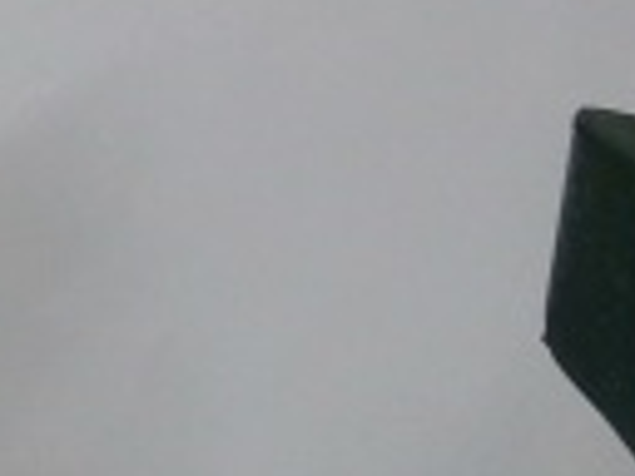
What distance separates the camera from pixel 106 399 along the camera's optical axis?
0.19m

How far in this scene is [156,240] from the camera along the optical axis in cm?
20.7

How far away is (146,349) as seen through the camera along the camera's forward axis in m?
0.20

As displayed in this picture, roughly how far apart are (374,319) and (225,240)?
34 mm

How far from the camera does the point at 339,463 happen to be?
202 mm

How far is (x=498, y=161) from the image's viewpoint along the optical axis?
0.829ft

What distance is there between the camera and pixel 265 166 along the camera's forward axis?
226 millimetres

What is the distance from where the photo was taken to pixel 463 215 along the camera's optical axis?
241 millimetres

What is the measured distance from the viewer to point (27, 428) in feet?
0.59

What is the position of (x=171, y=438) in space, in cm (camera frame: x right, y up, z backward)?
(-2.6, -3.6, -19.1)

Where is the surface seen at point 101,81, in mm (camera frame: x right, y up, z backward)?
(-45, 32, -217)

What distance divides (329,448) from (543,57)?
0.12 meters

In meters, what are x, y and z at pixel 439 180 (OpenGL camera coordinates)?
(0.026, 0.013, -0.243)

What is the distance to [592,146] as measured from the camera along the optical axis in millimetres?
107

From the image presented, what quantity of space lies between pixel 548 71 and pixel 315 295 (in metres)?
0.10

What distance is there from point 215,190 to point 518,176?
0.246 feet

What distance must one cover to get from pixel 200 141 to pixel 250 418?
59 millimetres
